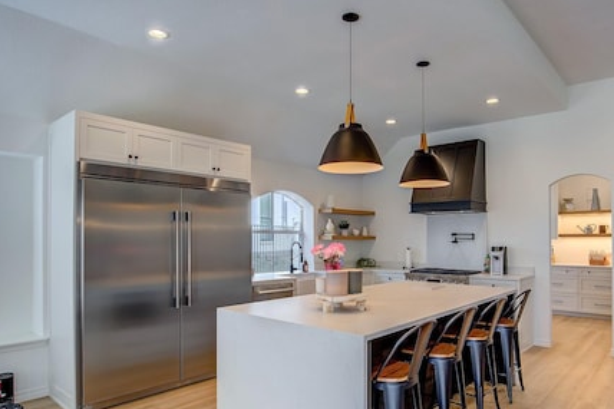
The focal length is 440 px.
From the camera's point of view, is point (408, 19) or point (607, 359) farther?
point (607, 359)

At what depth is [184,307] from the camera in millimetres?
4182

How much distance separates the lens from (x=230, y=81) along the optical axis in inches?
176

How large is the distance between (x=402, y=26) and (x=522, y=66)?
147 cm

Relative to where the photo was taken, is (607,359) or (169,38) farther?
(607,359)

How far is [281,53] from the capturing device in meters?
3.88

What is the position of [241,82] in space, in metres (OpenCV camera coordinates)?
(-0.64, -1.21, 4.53)

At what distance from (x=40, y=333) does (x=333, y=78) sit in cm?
363

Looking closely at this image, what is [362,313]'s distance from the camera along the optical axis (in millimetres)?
2811

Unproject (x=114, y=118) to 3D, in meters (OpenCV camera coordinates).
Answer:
(-1.63, -0.72, 3.93)

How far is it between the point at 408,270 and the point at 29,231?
463 centimetres

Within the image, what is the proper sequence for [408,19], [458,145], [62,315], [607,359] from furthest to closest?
[458,145] > [607,359] > [62,315] > [408,19]

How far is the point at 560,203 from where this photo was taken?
7.94 metres

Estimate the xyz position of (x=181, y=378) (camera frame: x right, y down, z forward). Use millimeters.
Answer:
(-1178, 1651, 4147)

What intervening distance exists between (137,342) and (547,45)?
4752mm

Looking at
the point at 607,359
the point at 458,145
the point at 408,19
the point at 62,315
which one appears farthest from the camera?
the point at 458,145

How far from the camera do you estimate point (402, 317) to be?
2609mm

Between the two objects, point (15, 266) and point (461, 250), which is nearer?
point (15, 266)

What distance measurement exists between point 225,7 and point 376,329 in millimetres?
2363

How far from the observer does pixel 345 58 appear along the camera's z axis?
3.95 m

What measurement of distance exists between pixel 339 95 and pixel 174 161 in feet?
6.37

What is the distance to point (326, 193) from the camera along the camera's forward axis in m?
6.86

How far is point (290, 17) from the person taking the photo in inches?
128
